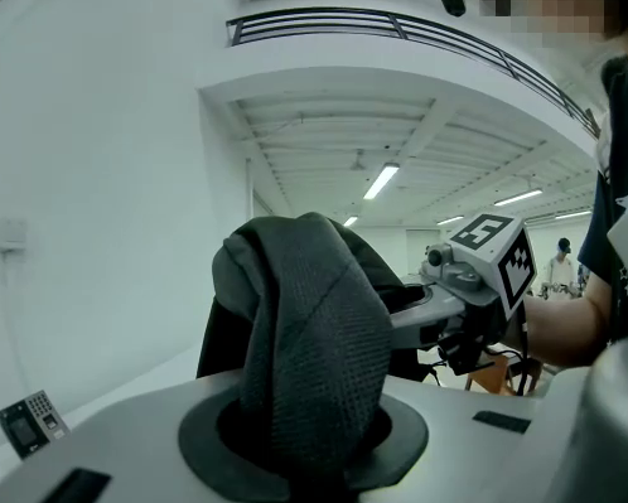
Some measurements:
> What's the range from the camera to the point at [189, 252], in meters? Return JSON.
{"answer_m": 0.986}
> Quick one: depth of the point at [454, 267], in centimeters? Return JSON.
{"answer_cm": 16.8}
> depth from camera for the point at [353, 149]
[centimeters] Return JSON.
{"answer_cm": 245.6}
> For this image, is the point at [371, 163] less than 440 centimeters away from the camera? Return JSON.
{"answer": true}
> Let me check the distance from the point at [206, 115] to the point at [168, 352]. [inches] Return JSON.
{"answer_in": 62.8}
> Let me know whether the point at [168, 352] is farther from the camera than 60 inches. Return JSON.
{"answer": false}
